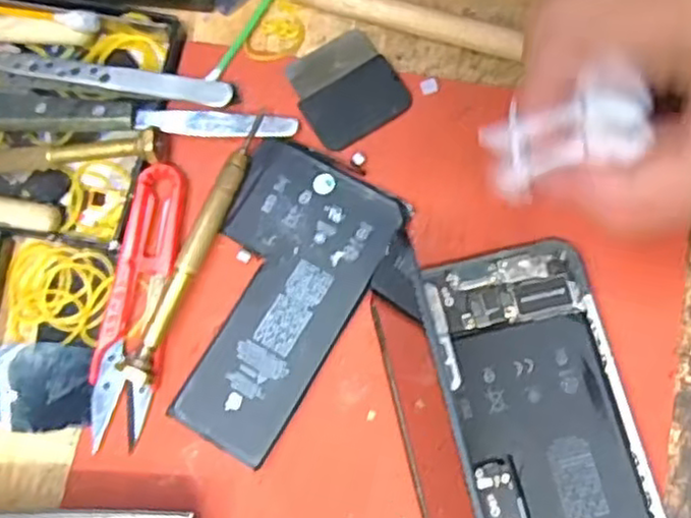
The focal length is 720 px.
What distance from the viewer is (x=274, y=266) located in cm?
26.3

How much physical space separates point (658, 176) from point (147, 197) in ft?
0.585

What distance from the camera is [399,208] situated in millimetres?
265

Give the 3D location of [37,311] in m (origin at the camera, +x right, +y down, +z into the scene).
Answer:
(-0.117, 0.020, 0.273)

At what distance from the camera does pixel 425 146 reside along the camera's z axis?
27.4 centimetres

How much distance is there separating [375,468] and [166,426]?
7.6 centimetres

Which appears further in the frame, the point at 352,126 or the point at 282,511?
the point at 352,126

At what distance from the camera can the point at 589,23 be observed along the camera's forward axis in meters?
0.207

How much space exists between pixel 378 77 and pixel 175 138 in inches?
3.24

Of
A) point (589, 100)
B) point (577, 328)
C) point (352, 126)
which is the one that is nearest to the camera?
point (589, 100)

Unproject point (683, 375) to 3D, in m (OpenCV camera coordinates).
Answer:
(0.120, 0.041, 0.255)

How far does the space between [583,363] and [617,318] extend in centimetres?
2.1

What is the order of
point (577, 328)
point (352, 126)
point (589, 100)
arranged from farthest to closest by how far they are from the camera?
point (352, 126)
point (577, 328)
point (589, 100)

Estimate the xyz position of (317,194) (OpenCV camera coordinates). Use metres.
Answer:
(-0.011, -0.024, 0.268)

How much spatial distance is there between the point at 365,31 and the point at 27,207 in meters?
0.150

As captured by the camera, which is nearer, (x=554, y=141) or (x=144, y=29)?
(x=554, y=141)

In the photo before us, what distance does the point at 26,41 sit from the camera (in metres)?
0.289

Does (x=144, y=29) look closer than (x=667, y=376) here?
No

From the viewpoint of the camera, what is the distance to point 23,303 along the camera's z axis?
27.4cm

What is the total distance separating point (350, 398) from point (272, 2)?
0.163 meters

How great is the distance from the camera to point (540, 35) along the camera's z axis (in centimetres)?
21.7

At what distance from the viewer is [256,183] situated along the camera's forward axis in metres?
0.270

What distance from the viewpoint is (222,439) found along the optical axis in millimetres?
250
